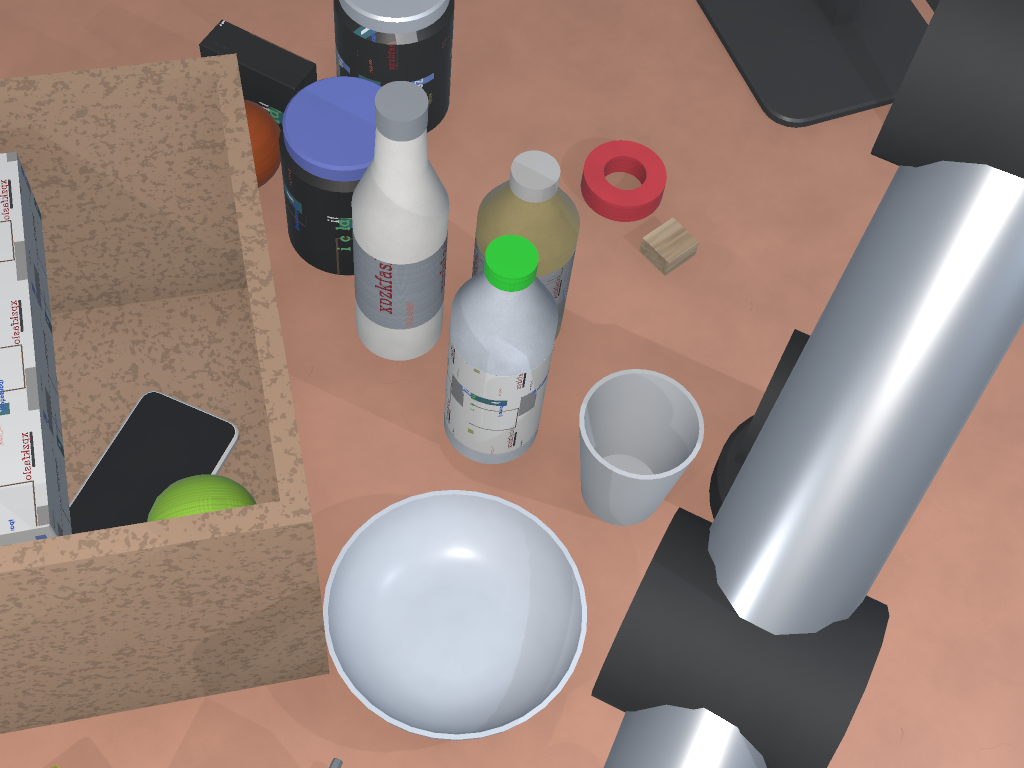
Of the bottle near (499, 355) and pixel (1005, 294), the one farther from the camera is the bottle near (499, 355).
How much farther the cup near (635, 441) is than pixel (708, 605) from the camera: 37.2 centimetres.
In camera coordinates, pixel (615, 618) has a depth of 89.9 centimetres.
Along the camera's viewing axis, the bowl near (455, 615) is 88.7 centimetres out.
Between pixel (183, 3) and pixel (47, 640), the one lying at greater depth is pixel (183, 3).
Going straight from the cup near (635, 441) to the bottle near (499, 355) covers 15.1 centimetres.
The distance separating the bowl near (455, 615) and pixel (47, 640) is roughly 25.6 centimetres.
